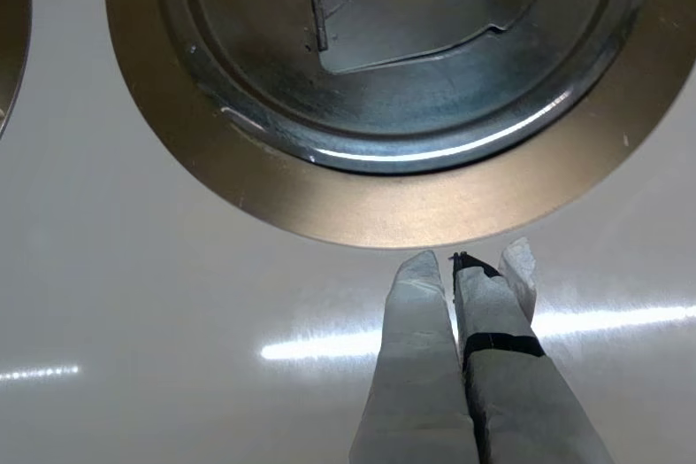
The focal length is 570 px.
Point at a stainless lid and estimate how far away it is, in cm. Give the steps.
Position in the image: (389, 74)
Edges: (192, 75), (600, 75)
Apparent size = 600 − 192 = 408 px
Real size ≈ 19.2 cm
Depth = focal length × real size / apparent size = 570 × 19.2 / 408 = 26.8 cm
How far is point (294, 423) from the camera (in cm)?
25.1
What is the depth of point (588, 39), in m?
0.257
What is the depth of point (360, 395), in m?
0.251
